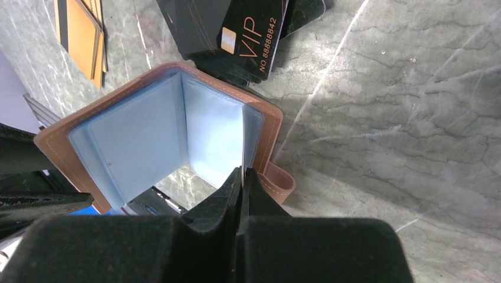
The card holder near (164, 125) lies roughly 70 mm from the fingertips.
